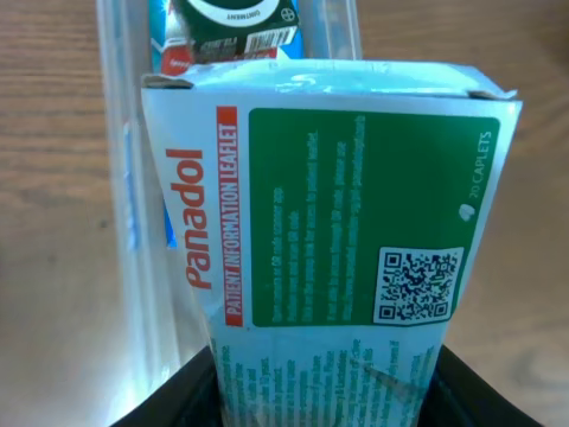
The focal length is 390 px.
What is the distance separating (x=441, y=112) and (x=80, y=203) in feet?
0.92

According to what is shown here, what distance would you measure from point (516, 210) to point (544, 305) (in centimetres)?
9.4

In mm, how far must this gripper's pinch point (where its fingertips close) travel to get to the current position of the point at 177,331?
213

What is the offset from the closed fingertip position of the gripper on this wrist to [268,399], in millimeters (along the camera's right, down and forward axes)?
(-10, 1, -23)

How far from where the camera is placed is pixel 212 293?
64 millimetres

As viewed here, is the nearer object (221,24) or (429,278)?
(429,278)

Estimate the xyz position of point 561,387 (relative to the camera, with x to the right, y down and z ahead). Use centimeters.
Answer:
(26.1, 16.4, 33.8)

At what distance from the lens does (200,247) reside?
61 millimetres

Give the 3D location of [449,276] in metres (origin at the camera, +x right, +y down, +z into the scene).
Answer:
(0.026, 0.010, 0.059)

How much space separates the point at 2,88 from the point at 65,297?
0.15m

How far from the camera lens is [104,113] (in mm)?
283

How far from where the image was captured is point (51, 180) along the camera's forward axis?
27.5 cm

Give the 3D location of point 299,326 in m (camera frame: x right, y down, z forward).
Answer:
(0.003, 0.019, 0.065)

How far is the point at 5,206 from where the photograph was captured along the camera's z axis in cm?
27.0

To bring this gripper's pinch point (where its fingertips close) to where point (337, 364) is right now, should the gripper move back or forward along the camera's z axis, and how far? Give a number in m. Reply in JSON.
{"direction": "back", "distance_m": 0.027}

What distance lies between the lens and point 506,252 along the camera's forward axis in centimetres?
33.4

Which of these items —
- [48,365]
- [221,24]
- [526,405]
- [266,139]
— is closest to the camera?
[266,139]

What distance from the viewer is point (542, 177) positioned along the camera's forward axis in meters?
0.34

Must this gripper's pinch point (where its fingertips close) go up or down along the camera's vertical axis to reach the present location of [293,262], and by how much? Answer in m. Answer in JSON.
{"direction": "up", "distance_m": 0.026}

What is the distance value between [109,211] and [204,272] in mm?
243

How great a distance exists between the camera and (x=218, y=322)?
0.07 meters

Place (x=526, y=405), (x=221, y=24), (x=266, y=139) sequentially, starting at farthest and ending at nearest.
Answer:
(x=526, y=405) > (x=221, y=24) > (x=266, y=139)

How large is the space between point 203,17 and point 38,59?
13.8 cm

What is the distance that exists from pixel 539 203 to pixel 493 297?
0.332 ft

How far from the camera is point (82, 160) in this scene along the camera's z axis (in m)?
0.28

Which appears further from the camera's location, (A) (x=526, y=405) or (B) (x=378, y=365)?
(A) (x=526, y=405)

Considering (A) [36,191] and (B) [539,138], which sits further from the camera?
(B) [539,138]
